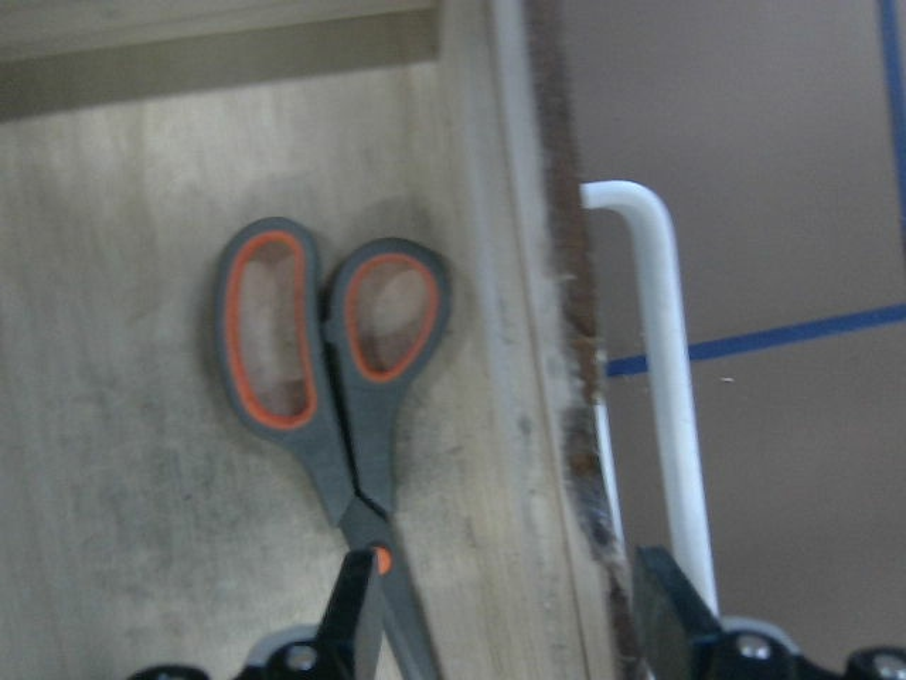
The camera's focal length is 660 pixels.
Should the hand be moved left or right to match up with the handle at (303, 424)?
Left
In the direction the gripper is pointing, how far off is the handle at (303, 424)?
0.059 m
